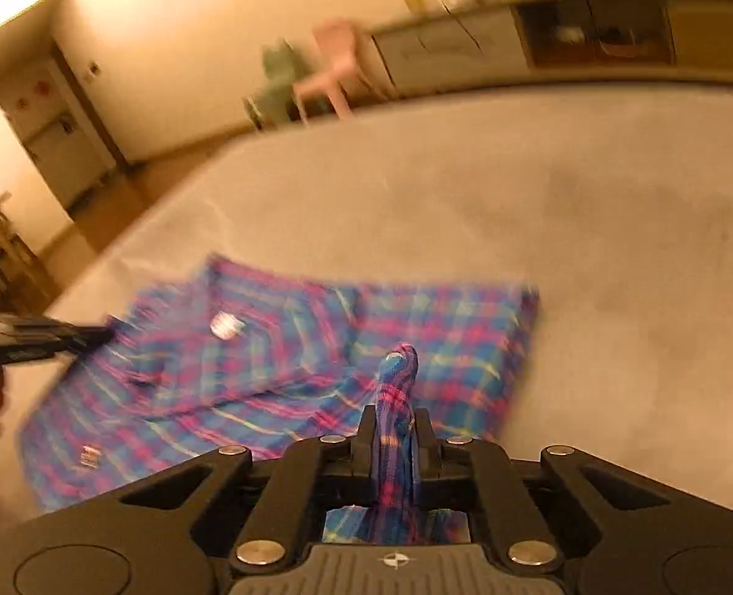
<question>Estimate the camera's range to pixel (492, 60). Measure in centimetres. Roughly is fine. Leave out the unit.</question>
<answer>145</answer>
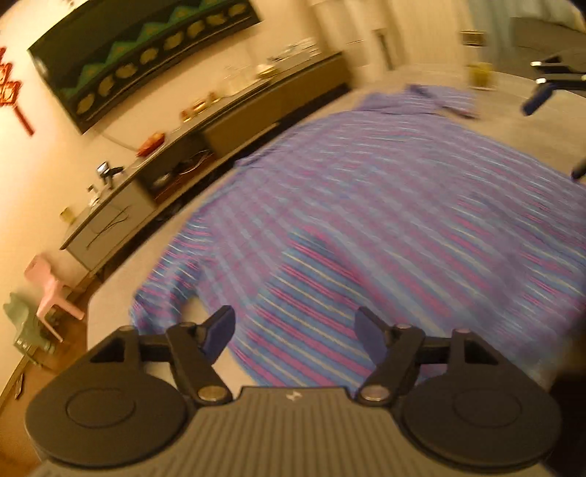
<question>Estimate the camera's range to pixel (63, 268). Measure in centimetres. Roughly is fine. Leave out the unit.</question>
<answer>162</answer>
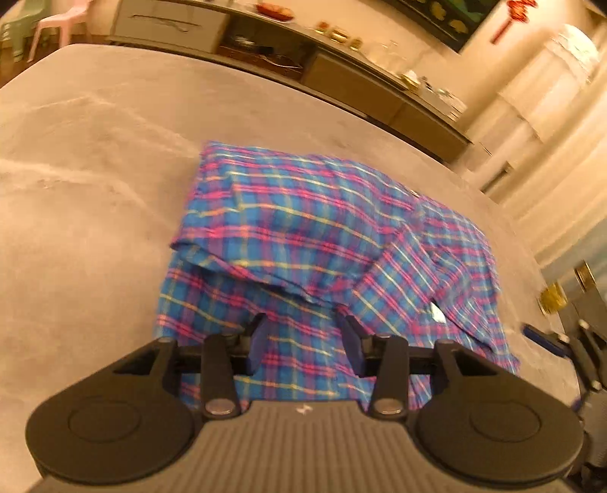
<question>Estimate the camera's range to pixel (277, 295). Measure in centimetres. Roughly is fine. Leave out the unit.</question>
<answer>18</answer>
